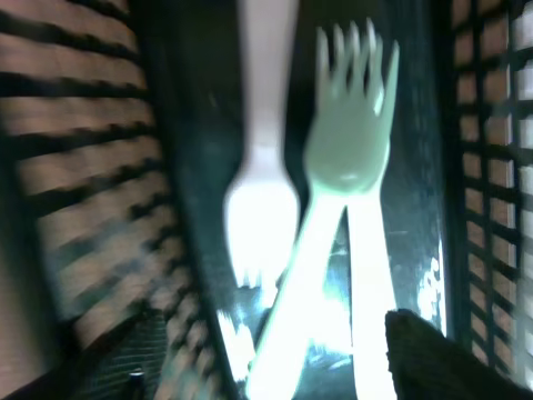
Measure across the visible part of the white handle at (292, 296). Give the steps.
Real size ≈ 1.7 cm
Edges: (279, 293), (317, 304)
Size in the image = √((317 − 279)² + (304 − 293)²) = 40 px
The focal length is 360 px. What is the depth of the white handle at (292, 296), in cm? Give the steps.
Distance from the camera = focal length × real size ÷ size in the image = 360 × 1.7 ÷ 40 = 15.3 cm
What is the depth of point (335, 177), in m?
0.14
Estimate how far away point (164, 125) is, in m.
0.14
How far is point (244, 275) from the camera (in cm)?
14.9
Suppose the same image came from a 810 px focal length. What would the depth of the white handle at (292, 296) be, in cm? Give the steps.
Distance from the camera = focal length × real size ÷ size in the image = 810 × 1.7 ÷ 40 = 34.4 cm
